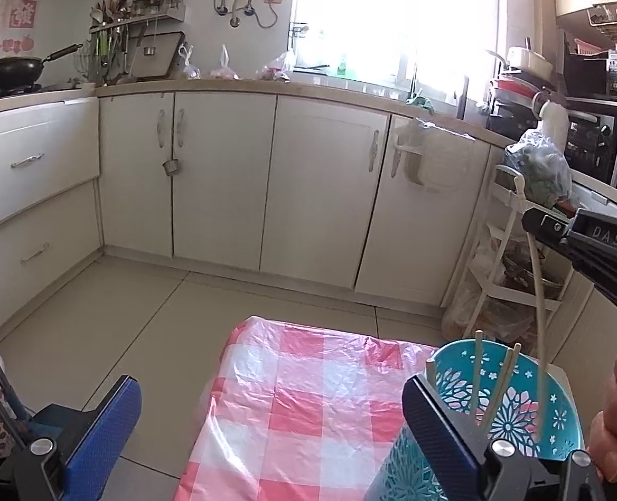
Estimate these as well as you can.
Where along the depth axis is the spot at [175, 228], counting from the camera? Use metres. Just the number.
1.208
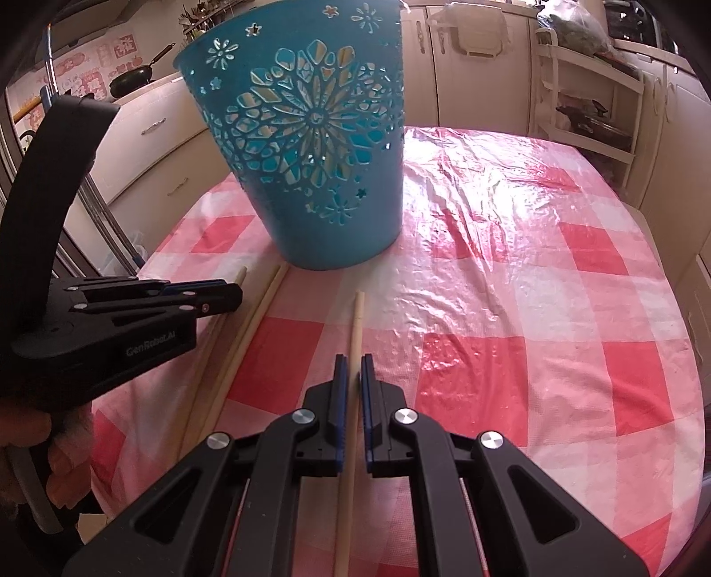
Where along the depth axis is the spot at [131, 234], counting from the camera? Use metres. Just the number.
0.757
